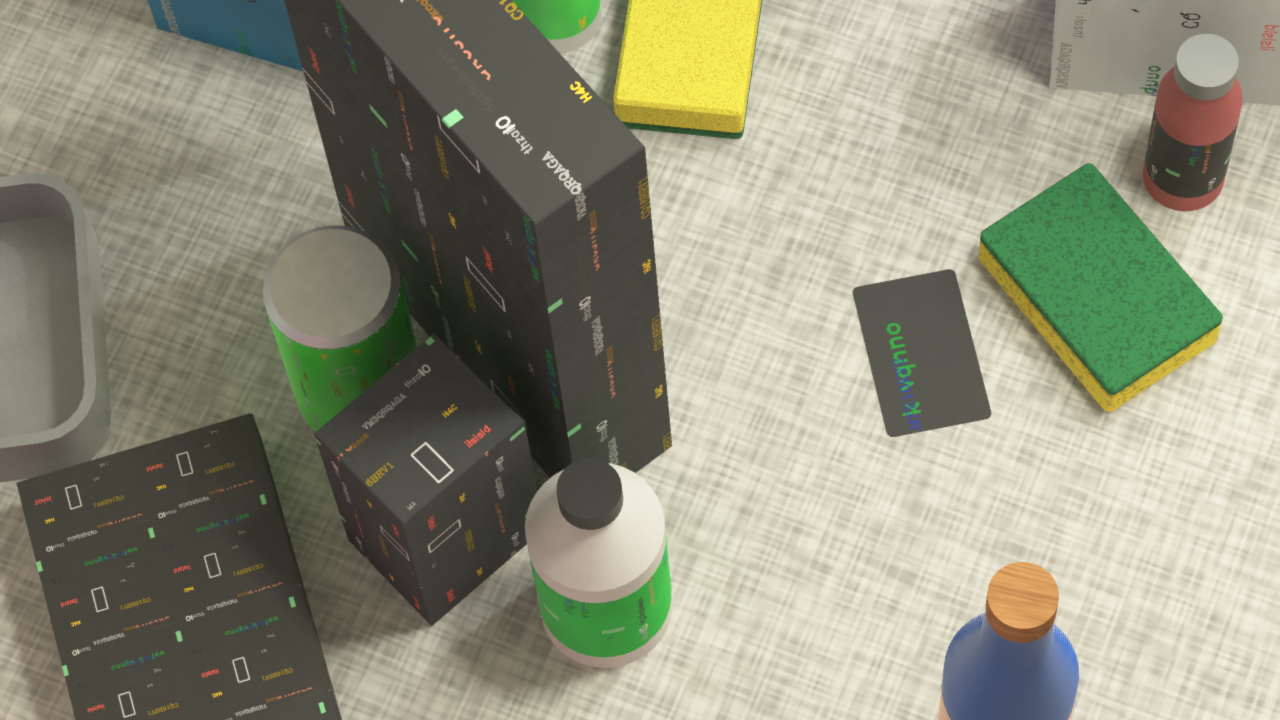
1. how far the can seen at column 336, row 316 from the bottle seen at column 1012, row 654
(in m) Use a full sentence.
Measured point to point, the can seen at column 336, row 316 and the bottle seen at column 1012, row 654 are 0.38 m apart.
2. Which sits further from the lens, the box seen at column 500, row 210 or the card seen at column 921, row 353? Use a full sentence.
Between the card seen at column 921, row 353 and the box seen at column 500, row 210, the one lying at greater depth is the card.
3. Which is at a greater distance from the camera, the bottle seen at column 1012, row 654 or pixel column 452, row 607? Use a full sentence.
Looking at the bottle seen at column 1012, row 654 and pixel column 452, row 607, the one further back is pixel column 452, row 607.
4. Determine the distance from pixel column 1084, row 314 to the box seen at column 500, row 210. (in m) Use a full sentence.
Between pixel column 1084, row 314 and the box seen at column 500, row 210, the distance is 0.38 m.
5. Camera distance of the can seen at column 336, row 316 (m)? Use a full sentence.
The depth of the can seen at column 336, row 316 is 1.62 m.
